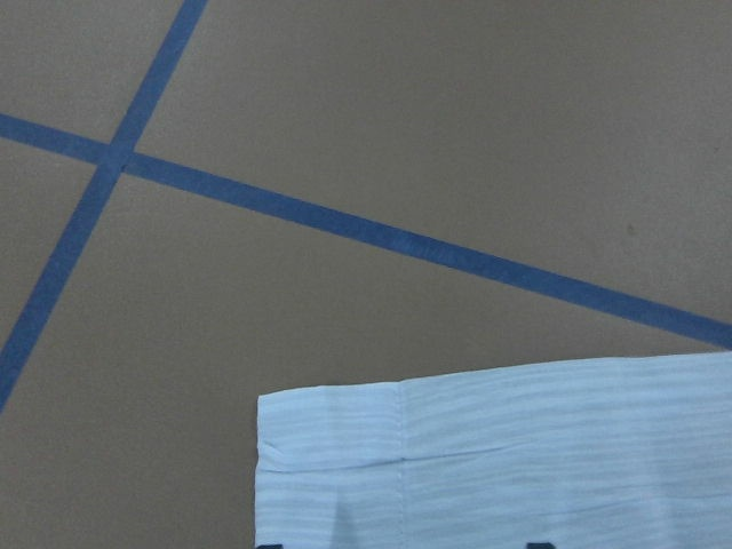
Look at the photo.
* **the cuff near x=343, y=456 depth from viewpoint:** 18.0 cm.
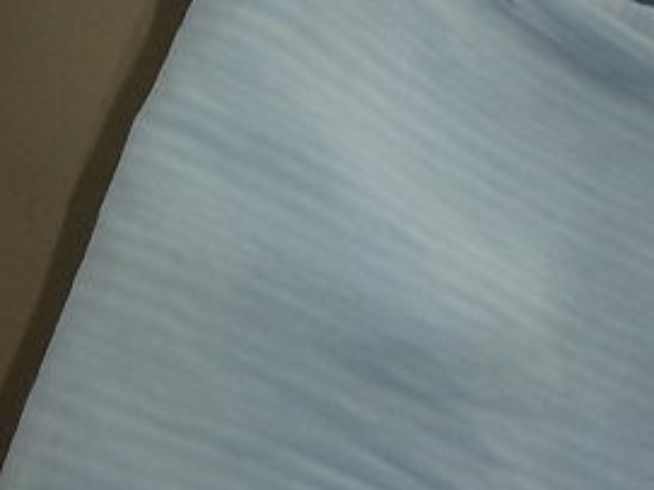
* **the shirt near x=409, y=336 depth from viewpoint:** 28.2 cm.
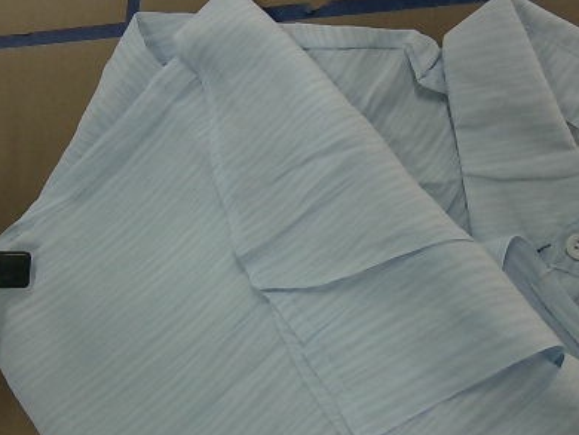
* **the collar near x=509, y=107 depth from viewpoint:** 33.3 cm.
